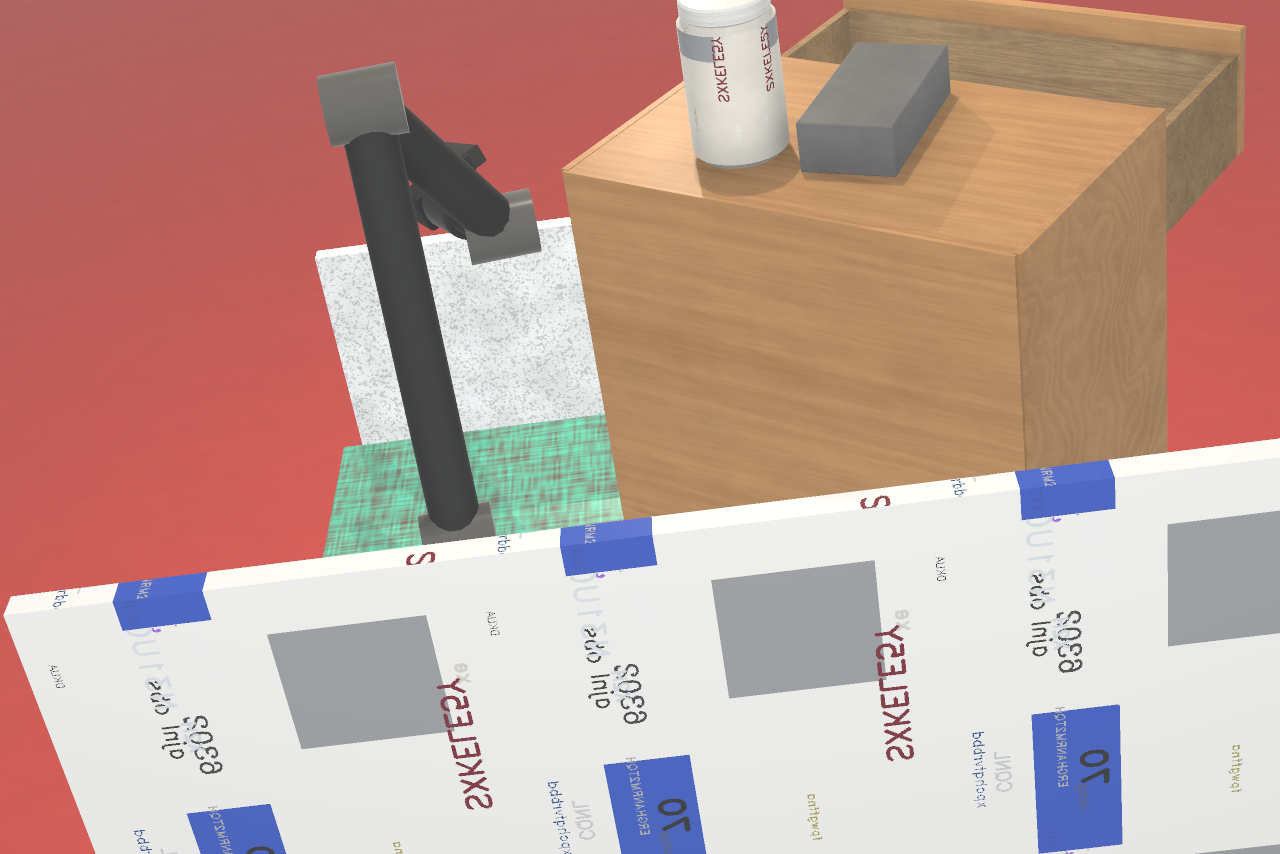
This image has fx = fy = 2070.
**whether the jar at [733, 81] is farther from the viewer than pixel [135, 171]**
No.

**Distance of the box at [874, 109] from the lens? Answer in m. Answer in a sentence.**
The depth is 1.62 metres.

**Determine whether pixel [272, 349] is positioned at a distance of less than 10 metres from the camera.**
Yes.

